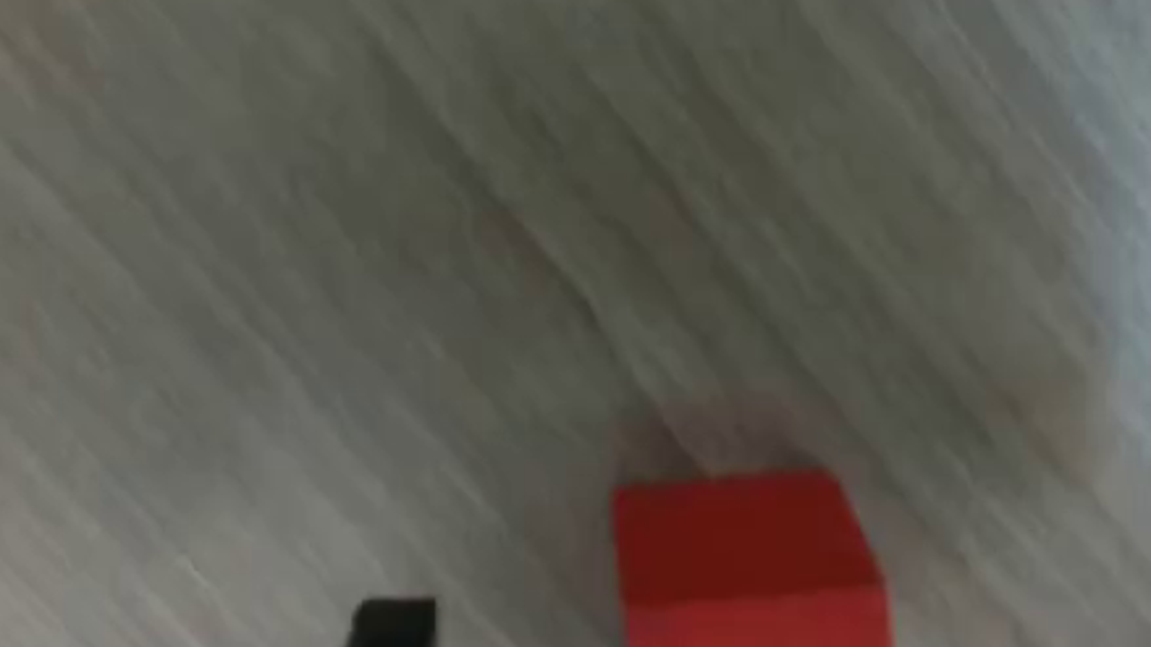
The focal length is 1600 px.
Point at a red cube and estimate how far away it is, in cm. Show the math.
Location: (751, 577)
Endpoints: (624, 608), (886, 590)
Size in pixels = √((886 - 624)² + (608 - 590)²) = 263 px
Actual size ≈ 2.6 cm
Distance = focal length · actual size / size in pixels = 1600 · 2.6 / 263 = 15.8 cm
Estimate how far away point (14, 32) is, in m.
0.169
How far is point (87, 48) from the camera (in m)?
0.170
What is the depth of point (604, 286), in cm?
17.6
